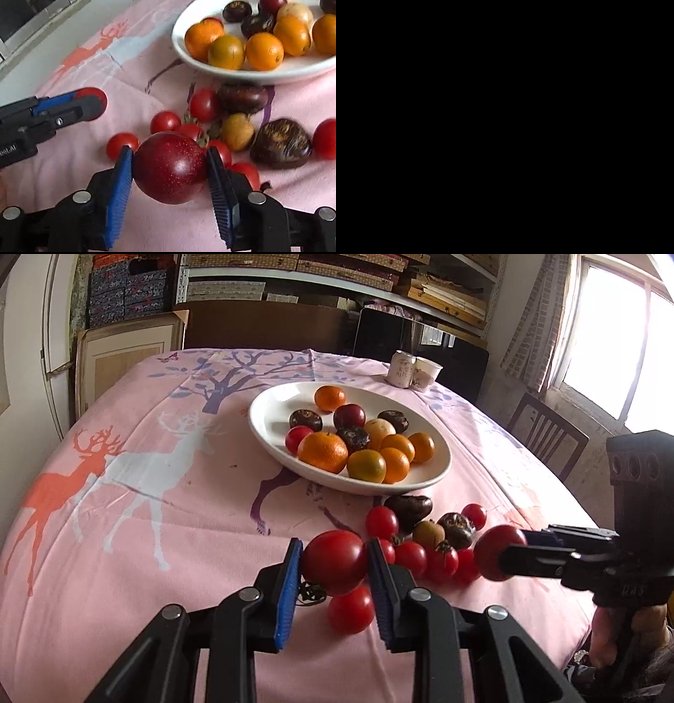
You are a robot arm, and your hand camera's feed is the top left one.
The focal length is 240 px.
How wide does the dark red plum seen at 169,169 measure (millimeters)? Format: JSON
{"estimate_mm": 37}
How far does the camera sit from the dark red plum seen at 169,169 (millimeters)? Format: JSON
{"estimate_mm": 110}
